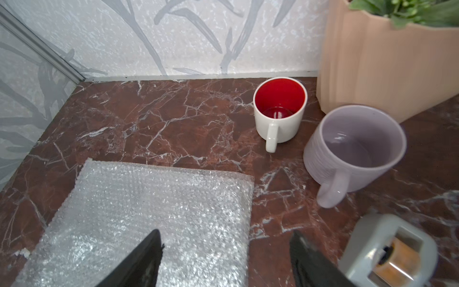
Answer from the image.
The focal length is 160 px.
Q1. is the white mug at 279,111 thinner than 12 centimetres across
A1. yes

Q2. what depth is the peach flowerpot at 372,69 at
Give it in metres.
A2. I'd say 0.185 metres.

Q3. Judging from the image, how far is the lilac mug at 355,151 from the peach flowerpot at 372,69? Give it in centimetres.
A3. About 14.2 centimetres.

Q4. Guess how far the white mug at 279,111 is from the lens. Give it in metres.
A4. 0.333 metres or so.

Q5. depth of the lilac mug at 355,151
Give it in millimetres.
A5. The camera is 278 millimetres from the lilac mug at 355,151.

